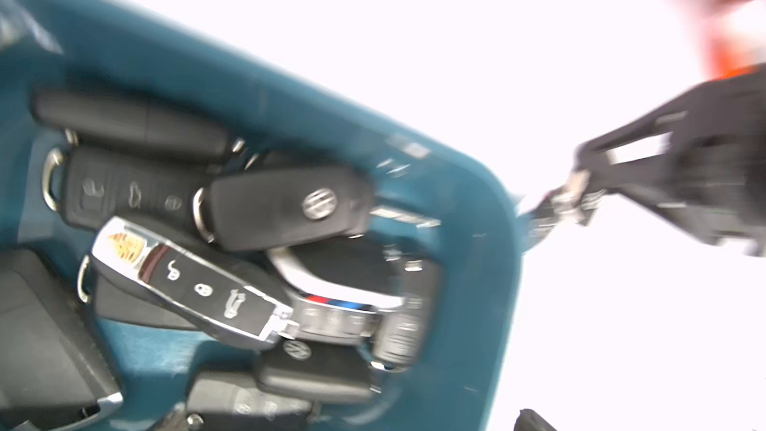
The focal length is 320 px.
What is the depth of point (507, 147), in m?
0.232
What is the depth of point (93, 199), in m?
0.128
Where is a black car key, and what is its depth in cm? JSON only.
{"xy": [233, 414], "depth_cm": 15.5}
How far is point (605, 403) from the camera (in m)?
0.330
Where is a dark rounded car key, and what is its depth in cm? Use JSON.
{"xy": [262, 209], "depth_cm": 13.4}
